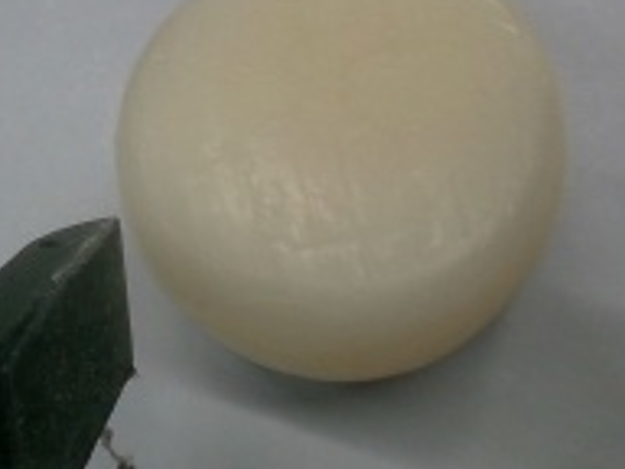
Prompt: I need the actual distance from the soap bar at <343, 151> to the spot at pixel <402, 444>, not the on-screen one. Use metres.
Response: 0.050

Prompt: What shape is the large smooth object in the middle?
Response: It is round, with smoothly curved edges.

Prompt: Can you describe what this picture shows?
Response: A smooth, round, cream-coloured object that looks like a bar of soap rests on a pale surface, with a dark angular piece at the lower left.

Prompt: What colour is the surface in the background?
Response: The surface is a pale grey or off-white.

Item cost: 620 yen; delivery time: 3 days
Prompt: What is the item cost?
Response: 620 yen

Prompt: Where along the depth axis is the spot at pixel <200, 454>, counting from the camera, in metres?
Response: 0.117

